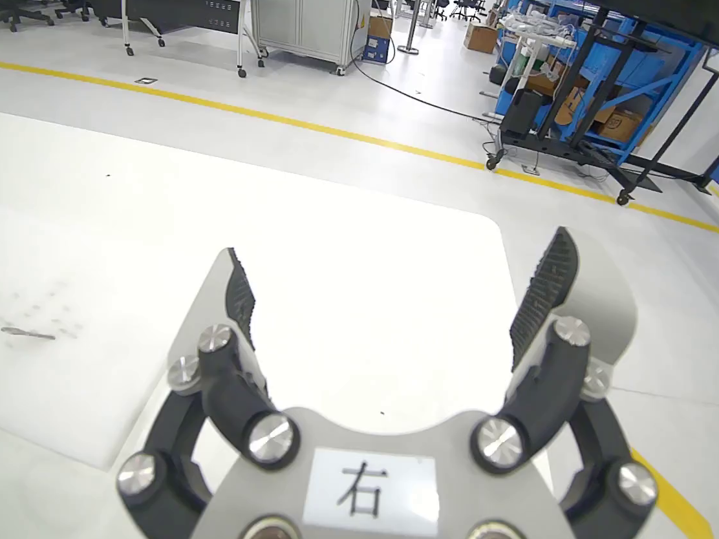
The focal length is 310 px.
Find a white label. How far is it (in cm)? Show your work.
Location: (354, 490)
Opposite edges: (308, 486), (438, 497)
Size in the image = sqrt((438 - 308)**2 + (497 - 486)**2) = 130 px
True size ~ 2.2 cm
Depth = focal length * true size / size in the image = 310 * 2.2 / 130 = 5.2 cm
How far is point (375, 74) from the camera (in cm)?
356.4
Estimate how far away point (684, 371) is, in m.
1.162
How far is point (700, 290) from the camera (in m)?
1.527
